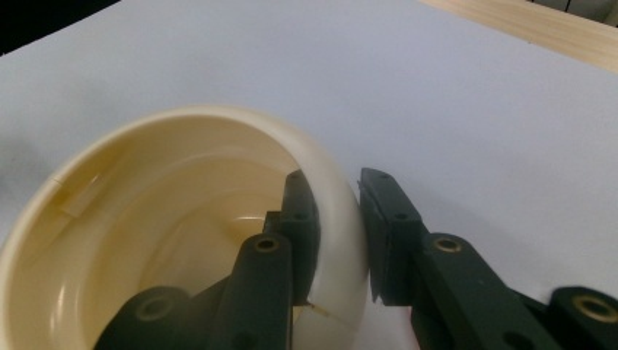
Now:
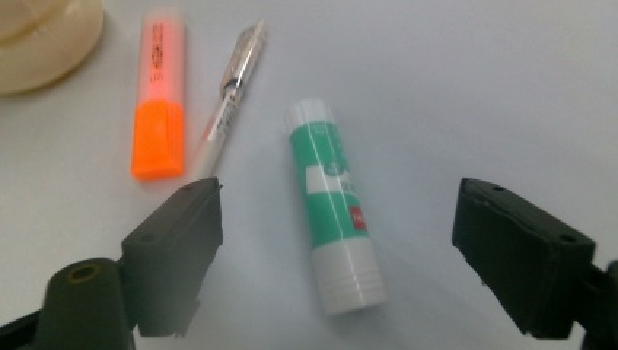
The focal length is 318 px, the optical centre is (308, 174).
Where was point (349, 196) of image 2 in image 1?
out of view
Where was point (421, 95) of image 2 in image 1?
out of view
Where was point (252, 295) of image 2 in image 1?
out of view
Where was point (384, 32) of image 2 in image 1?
out of view
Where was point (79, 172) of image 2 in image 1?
out of view
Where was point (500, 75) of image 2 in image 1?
out of view
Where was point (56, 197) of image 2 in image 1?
out of view
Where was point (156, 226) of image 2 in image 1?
on the gripper
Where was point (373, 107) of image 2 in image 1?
out of view
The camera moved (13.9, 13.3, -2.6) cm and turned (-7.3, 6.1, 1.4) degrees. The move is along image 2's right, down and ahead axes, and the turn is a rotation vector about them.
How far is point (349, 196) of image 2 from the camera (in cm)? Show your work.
Same point in image 1: out of view, so can't triangulate
Depth ~ 13.3 cm
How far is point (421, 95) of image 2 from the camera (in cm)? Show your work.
Same point in image 1: out of view, so can't triangulate
Depth ~ 18.3 cm
